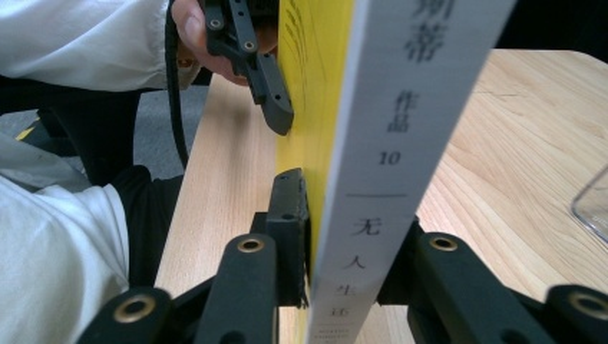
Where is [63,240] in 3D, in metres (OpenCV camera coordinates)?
(-0.177, 0.051, 0.229)

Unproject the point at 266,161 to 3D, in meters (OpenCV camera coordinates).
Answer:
(-0.032, -0.009, 0.267)

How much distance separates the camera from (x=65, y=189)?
30.9 cm

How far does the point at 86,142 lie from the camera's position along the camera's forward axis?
14.90 inches

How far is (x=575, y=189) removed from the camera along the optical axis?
0.261 meters

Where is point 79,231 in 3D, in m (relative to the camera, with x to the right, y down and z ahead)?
(-0.179, 0.048, 0.247)

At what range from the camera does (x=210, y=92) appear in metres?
0.351

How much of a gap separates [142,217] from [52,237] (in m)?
0.081

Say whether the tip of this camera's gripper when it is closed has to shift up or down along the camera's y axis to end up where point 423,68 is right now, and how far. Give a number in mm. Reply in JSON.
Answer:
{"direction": "up", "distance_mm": 21}

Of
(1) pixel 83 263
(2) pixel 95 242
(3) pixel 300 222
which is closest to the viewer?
(3) pixel 300 222

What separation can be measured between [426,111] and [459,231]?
20.4 cm

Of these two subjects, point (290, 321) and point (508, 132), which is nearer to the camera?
point (290, 321)

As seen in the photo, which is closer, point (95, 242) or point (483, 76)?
point (95, 242)

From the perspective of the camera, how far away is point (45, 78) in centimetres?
29.7

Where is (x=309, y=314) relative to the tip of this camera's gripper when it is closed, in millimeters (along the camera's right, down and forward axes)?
(-7, 31, -30)

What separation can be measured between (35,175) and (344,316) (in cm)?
36.2

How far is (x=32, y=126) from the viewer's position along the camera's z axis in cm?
115.7

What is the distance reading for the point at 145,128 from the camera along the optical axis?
1368mm

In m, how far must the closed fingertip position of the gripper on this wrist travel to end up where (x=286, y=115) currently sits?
0.058

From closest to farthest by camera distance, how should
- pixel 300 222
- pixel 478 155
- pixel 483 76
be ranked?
pixel 300 222, pixel 478 155, pixel 483 76

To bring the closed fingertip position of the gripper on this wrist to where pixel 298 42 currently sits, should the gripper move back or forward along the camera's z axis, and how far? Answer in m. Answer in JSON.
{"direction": "back", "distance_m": 0.019}

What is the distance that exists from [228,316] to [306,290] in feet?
0.106

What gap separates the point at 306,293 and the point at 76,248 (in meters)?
0.230

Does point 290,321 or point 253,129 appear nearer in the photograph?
point 290,321

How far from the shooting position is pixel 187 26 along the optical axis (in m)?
0.179

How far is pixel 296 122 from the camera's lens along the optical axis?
0.121m

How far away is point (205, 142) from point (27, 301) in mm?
161
